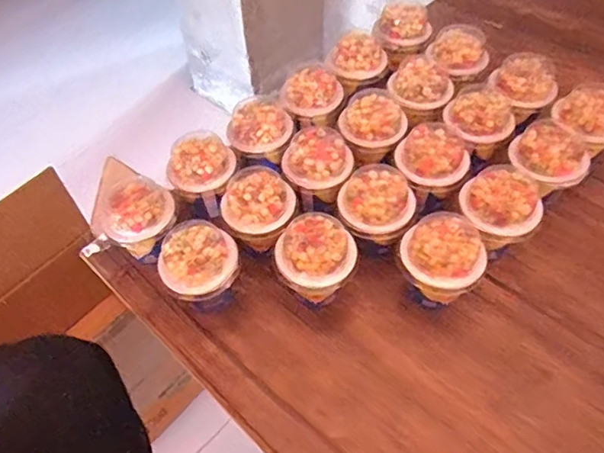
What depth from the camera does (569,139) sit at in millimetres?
491

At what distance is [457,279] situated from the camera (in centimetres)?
42.1

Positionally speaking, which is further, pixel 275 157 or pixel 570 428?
pixel 275 157

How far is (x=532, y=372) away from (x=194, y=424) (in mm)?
571

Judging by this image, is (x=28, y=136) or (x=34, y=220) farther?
(x=28, y=136)

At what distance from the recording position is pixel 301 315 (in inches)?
18.94

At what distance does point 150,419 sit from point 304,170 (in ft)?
1.658

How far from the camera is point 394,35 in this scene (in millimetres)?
626

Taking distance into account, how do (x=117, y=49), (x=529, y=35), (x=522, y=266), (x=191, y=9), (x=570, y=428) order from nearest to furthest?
(x=570, y=428) → (x=522, y=266) → (x=529, y=35) → (x=191, y=9) → (x=117, y=49)

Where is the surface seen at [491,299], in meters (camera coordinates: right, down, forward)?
(0.172, 0.066, 0.478)

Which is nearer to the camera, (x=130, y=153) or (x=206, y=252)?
(x=206, y=252)

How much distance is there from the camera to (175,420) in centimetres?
83.0

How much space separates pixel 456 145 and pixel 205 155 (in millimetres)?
242

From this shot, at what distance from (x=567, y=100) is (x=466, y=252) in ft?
0.761

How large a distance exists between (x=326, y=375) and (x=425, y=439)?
93mm

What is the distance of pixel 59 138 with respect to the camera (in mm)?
1363

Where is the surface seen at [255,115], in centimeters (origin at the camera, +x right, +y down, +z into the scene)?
(-4.8, -11.5, 53.5)

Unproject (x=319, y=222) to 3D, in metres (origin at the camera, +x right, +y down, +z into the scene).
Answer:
(0.015, -0.004, 0.447)

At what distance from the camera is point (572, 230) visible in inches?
20.25

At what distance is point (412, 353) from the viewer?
46.0cm

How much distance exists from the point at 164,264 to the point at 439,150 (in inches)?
10.72

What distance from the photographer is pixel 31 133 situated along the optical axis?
4.384ft

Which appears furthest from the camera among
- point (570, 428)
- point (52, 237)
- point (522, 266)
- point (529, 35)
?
point (52, 237)
